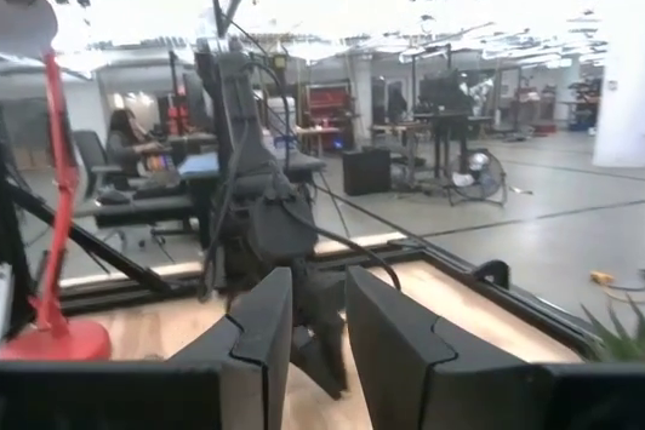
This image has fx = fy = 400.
(1) Which side of the fingers is the plant on, and how far over? (in inches) Just the number. Count left as positive.
Solution: -10.9
(2) Looking down the gripper's axis, how far ahead of the tips is the plant? (in inches) Just the number.
Solution: 6.9
